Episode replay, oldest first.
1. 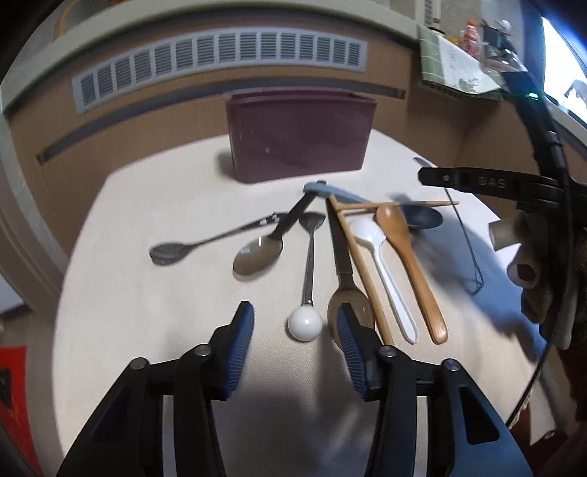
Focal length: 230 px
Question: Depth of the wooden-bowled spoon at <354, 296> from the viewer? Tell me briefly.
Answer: It's 16.2 cm away.

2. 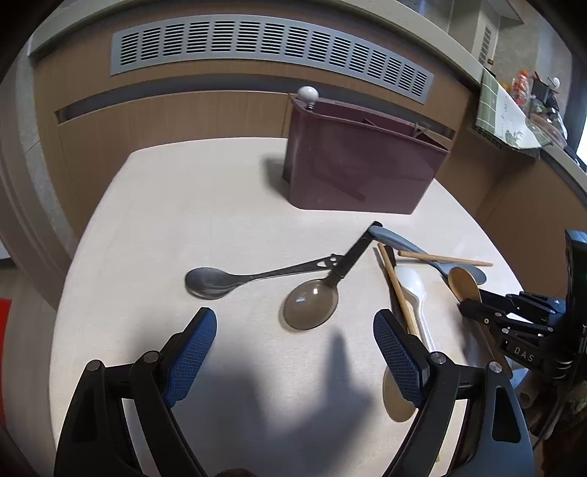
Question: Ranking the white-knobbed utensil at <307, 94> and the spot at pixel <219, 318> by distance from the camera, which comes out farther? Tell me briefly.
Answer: My answer is the white-knobbed utensil at <307, 94>.

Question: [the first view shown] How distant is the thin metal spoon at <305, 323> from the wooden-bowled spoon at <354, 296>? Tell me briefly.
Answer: Estimated: 4.8 cm.

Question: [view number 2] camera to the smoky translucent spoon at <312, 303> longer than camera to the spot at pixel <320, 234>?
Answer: No

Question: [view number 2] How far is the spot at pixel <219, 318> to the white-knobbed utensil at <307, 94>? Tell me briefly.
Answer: Roughly 22.3 cm in a straight line.

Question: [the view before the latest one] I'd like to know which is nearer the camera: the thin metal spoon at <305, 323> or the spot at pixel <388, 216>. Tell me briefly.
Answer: The thin metal spoon at <305, 323>, it seems.

